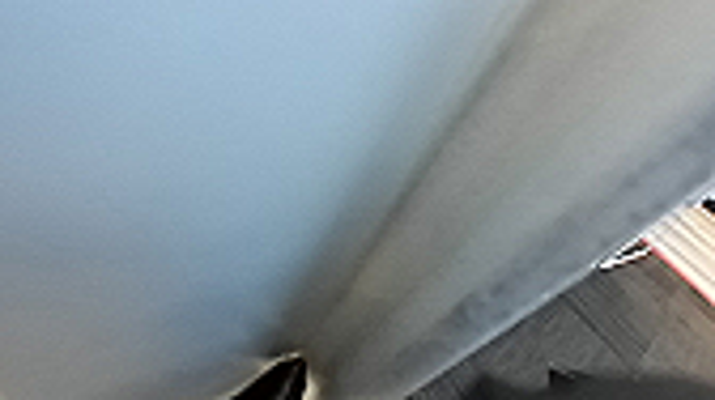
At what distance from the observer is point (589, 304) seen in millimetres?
1665

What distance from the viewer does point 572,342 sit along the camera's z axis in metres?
1.487

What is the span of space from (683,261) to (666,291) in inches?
15.59

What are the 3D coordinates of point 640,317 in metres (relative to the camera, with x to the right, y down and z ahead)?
(1.305, 0.483, 1.717)

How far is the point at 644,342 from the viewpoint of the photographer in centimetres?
161.2

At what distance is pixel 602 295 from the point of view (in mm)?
1727

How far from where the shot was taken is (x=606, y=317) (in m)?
1.643

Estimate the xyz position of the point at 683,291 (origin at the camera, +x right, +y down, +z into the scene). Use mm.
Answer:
(1719, 422, 1970)

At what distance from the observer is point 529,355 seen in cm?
138.4

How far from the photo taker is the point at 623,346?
1.559 metres

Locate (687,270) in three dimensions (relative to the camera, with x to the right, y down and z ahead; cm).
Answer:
(185.9, 33.2, 210.3)

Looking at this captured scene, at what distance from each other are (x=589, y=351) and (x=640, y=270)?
786 millimetres

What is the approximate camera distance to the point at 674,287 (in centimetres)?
197.0

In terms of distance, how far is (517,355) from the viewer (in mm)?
1367
